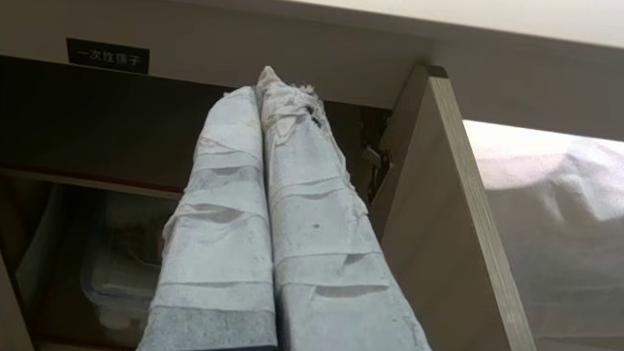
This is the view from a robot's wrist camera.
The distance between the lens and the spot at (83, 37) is 0.47 metres.
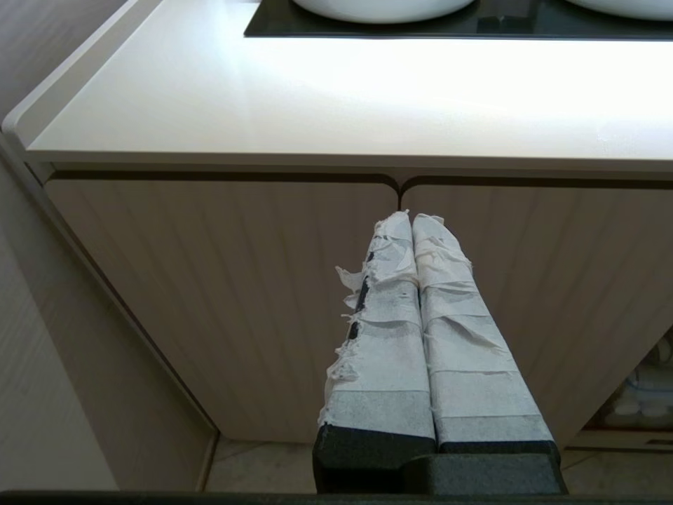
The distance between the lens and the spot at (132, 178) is 0.53 metres.
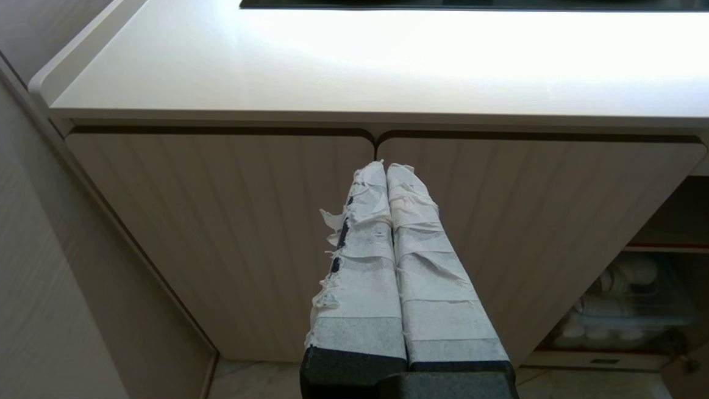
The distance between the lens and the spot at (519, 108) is 0.47 metres.
